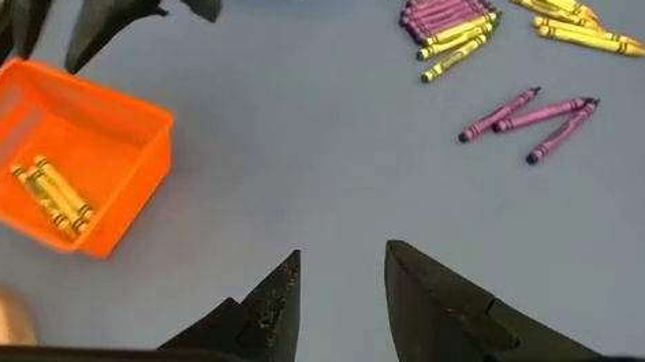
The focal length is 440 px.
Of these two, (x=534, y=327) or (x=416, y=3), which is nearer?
(x=534, y=327)

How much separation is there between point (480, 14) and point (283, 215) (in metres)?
0.279

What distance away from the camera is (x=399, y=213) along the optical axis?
0.329 m

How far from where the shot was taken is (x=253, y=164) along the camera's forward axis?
13.72 inches

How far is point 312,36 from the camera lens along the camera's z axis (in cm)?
42.6

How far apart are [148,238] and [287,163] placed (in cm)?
11.9

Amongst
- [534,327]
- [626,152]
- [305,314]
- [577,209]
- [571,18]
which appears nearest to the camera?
[534,327]

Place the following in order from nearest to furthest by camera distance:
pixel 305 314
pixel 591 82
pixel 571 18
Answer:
pixel 305 314
pixel 591 82
pixel 571 18

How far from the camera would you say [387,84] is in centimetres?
39.6

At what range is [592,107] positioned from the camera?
0.379m

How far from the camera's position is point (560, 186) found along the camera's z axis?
0.345 meters

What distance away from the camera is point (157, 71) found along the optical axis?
1.305ft

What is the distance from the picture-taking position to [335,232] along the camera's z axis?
12.60 inches

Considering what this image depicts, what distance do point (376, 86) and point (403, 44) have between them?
61mm

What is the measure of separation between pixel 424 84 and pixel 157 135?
23.2 cm

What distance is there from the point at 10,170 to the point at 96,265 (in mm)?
117

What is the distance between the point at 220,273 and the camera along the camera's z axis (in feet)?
0.988

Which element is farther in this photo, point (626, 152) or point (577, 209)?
point (626, 152)

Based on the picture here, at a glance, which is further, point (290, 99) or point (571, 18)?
point (571, 18)

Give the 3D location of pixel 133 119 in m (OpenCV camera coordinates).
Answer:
(-0.140, -0.045, 0.317)

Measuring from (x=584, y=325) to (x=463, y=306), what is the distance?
27.4 centimetres

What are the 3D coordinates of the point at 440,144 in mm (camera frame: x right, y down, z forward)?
(94, -30, 363)

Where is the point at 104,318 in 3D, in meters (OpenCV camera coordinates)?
(-0.145, 0.092, 0.282)
